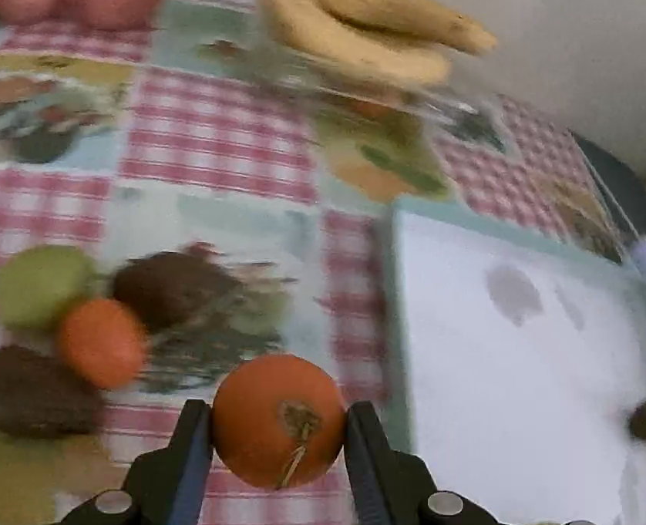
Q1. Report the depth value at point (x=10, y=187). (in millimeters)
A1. 217 mm

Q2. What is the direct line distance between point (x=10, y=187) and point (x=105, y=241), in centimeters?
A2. 6.7 cm

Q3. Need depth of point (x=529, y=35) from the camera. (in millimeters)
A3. 458 mm

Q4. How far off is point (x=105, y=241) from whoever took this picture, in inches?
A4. 8.9 in

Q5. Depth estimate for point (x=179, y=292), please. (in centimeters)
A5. 20.1 cm

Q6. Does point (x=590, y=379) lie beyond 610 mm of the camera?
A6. No

